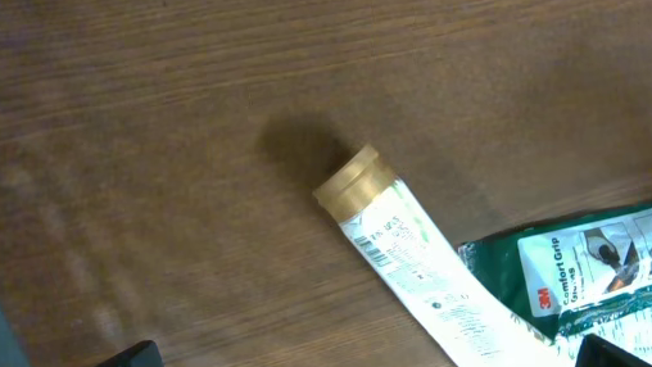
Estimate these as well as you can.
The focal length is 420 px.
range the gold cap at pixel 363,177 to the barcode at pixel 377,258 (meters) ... 0.050
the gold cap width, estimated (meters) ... 0.026
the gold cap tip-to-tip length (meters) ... 0.043
